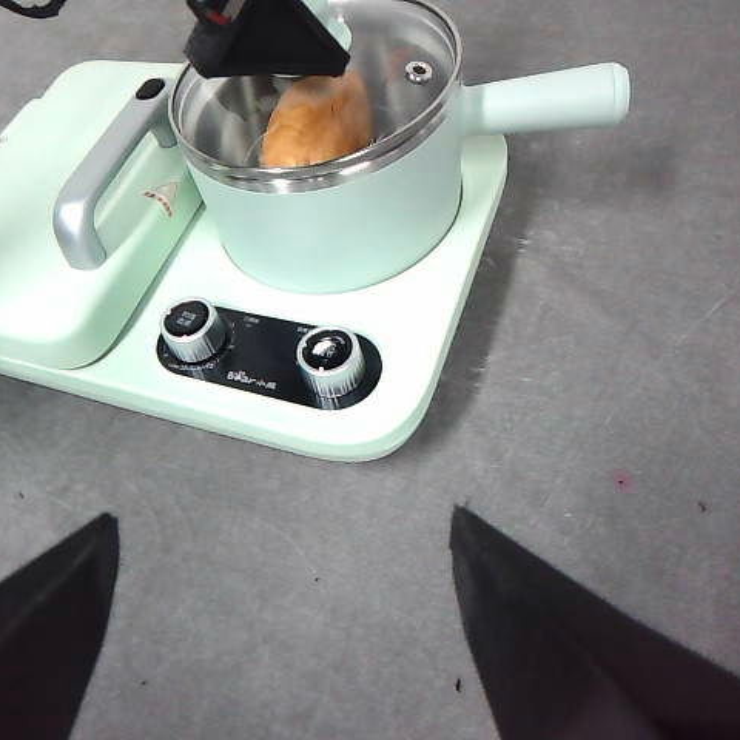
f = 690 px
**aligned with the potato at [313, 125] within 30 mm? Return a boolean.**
false

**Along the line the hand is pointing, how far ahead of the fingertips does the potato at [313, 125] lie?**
The along-axis distance from the fingertips to the potato at [313, 125] works out to 0.278 m.

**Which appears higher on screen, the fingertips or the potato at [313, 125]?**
The potato at [313, 125] is higher in the 2D image.

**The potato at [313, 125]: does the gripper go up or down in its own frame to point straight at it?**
In the end effector's frame, pointing straight at the potato at [313, 125] requires the gripper to move up.

